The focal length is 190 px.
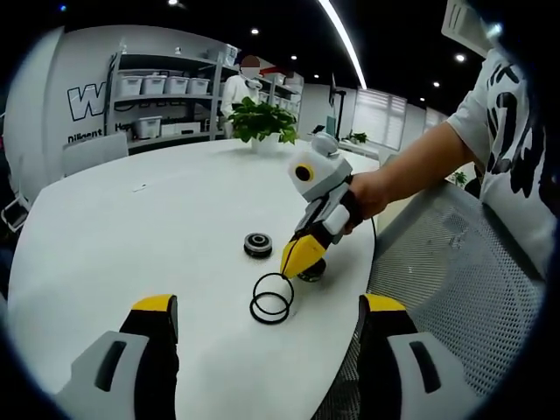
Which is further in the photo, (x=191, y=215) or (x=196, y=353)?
(x=191, y=215)

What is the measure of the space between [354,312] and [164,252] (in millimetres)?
279

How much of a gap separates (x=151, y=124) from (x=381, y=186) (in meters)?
2.459

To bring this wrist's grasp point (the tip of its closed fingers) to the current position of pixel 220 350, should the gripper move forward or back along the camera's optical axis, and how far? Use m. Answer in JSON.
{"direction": "forward", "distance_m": 0.021}

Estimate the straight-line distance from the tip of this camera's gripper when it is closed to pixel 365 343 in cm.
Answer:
6.4

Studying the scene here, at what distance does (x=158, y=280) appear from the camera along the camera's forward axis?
195 millimetres

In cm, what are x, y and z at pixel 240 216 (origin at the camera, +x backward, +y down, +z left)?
(-36.4, 0.8, 6.9)

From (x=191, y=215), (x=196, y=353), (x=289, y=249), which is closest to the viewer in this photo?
(x=196, y=353)

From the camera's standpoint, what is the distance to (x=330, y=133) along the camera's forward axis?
6.594 ft

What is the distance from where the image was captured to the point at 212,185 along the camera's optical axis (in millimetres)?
492

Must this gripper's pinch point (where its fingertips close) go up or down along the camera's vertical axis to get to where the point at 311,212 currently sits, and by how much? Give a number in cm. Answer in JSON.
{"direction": "up", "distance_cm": 5.9}

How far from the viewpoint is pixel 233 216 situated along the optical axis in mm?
361

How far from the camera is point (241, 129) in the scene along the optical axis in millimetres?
850

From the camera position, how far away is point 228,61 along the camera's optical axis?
6.638 ft

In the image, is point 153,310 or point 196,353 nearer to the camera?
point 153,310

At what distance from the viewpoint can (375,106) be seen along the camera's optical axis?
13.300 feet

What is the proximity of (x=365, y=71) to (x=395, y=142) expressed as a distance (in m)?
2.142

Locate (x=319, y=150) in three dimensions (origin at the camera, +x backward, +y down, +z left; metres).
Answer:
(-0.234, -0.084, -0.061)

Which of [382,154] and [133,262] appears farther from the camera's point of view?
[382,154]

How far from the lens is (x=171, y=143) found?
2.289 metres

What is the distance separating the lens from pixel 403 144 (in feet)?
13.202

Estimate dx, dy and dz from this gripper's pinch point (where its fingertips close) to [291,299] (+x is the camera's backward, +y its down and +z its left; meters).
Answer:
(-0.084, 0.043, -0.016)

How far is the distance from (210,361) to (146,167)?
29.10 inches

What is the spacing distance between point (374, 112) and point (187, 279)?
5723 millimetres

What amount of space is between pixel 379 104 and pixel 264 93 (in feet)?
10.914

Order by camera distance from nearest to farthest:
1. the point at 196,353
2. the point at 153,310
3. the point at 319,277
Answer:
the point at 153,310 → the point at 196,353 → the point at 319,277

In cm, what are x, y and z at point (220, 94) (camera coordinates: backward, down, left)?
(-224.2, -172.7, 78.9)
